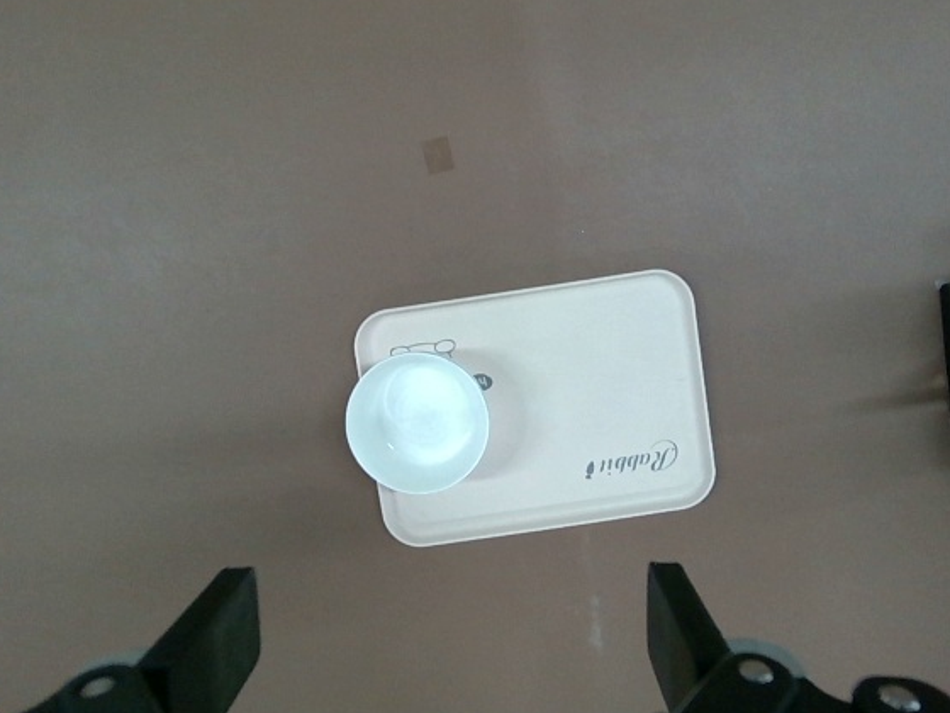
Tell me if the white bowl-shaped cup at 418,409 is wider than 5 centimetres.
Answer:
Yes.
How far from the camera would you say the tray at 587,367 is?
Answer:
Approx. 59.6 centimetres.
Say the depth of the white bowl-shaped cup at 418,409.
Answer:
Approx. 58.4 centimetres.
